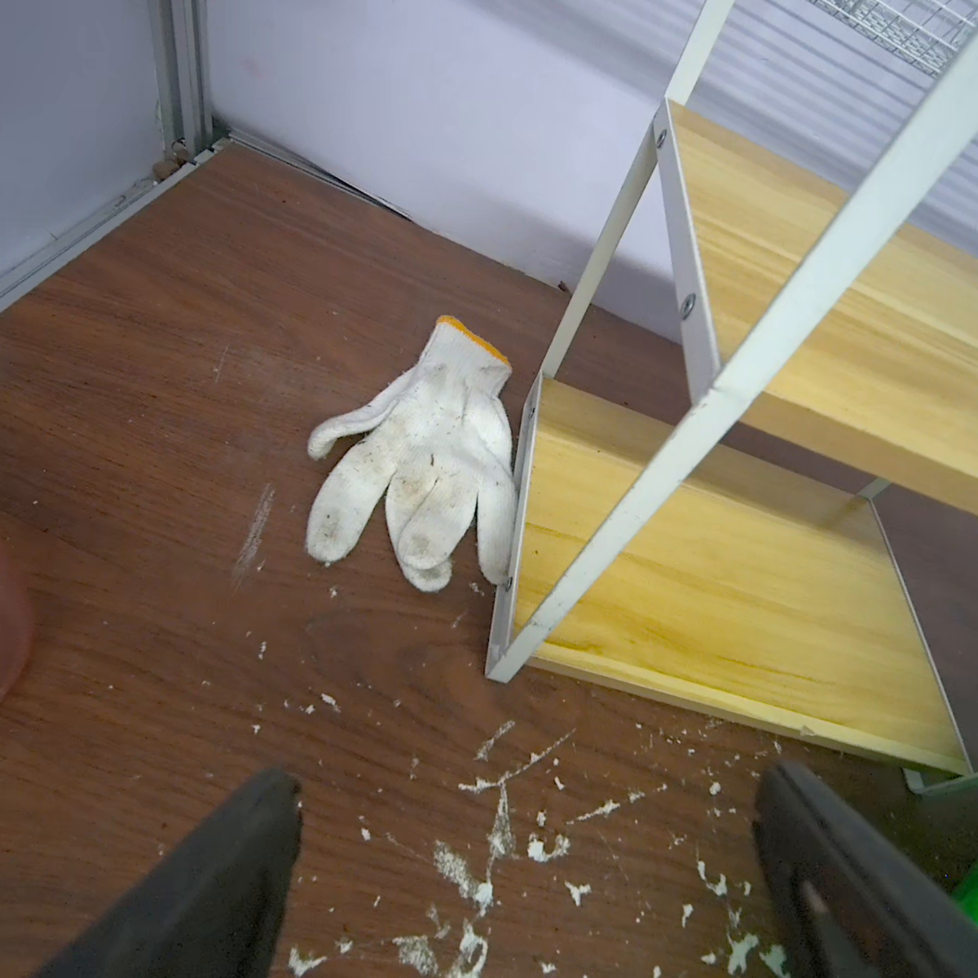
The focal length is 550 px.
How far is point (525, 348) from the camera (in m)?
0.463
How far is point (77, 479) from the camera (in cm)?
27.3
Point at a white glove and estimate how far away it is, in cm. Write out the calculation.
Location: (433, 453)
Opposite edges: (308, 451), (510, 455)
Size in pixels = √((510 − 308)² + (455 − 451)²) = 202 px
Actual size ≈ 12.8 cm
Distance = focal length × actual size / size in pixels = 550 × 12.8 / 202 = 34.9 cm
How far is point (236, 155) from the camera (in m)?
0.477
